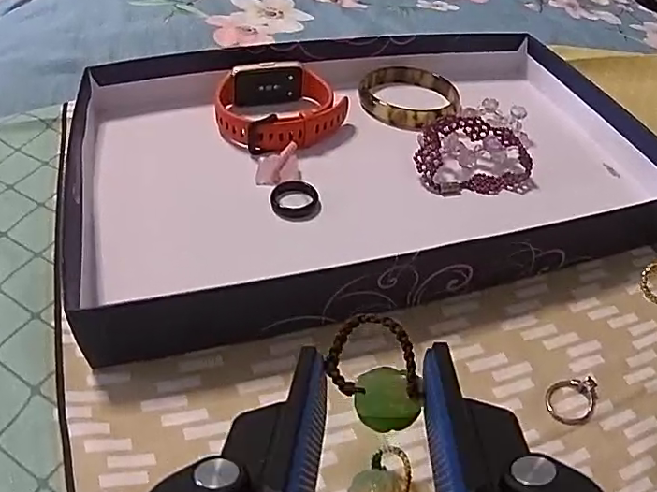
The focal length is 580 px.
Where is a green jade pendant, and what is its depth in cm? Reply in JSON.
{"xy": [383, 400], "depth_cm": 12.9}
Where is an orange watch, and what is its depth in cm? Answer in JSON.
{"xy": [269, 84], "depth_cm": 32.5}
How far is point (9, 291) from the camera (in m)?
0.207
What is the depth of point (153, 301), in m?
0.176
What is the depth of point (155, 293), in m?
0.219
